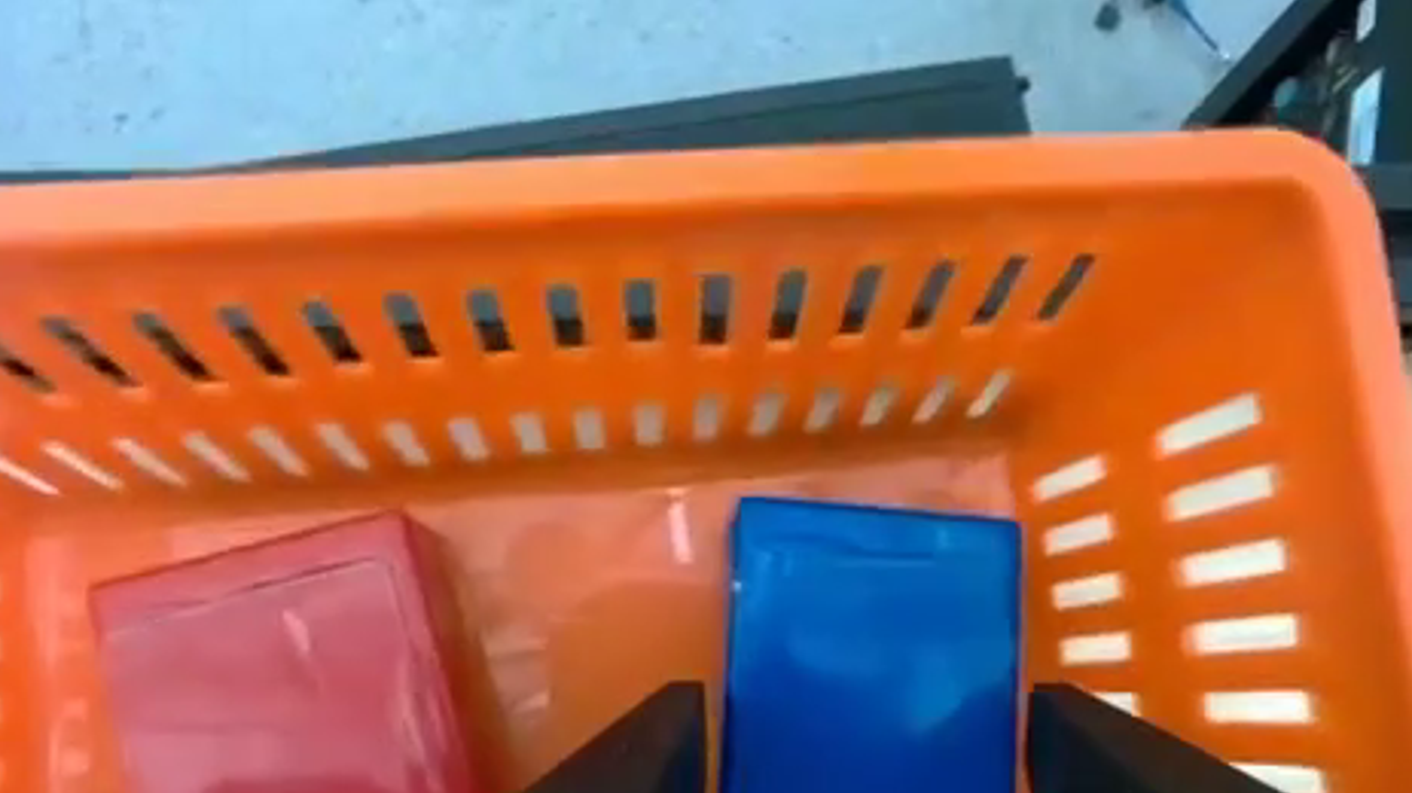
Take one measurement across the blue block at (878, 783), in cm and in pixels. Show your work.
Real span ~ 3.0 cm
Edges: (720, 780), (1013, 787)
Span in the image = sqrt((1013 - 720)**2 + (787 - 780)**2) = 293 px
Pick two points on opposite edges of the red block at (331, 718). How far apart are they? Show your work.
Real span ~ 3.6 cm
Edges: (124, 769), (456, 688)
Span in the image = sqrt((456 - 124)**2 + (769 - 688)**2) = 342 px
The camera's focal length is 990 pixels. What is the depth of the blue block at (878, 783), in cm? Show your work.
Distance = focal length * real span / span in the image = 990 * 3.0 / 293 = 10.1 cm
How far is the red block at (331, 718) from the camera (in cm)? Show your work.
Distance = focal length * real span / span in the image = 990 * 3.6 / 342 = 10.4 cm
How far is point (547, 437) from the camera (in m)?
0.119
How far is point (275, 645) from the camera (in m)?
0.110
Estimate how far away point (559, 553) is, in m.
0.128
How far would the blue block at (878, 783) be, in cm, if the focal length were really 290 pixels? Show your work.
Distance = focal length * real span / span in the image = 290 * 3.0 / 293 = 3.0 cm
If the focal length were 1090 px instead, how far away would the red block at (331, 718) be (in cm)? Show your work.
Distance = focal length * real span / span in the image = 1090 * 3.6 / 342 = 11.5 cm
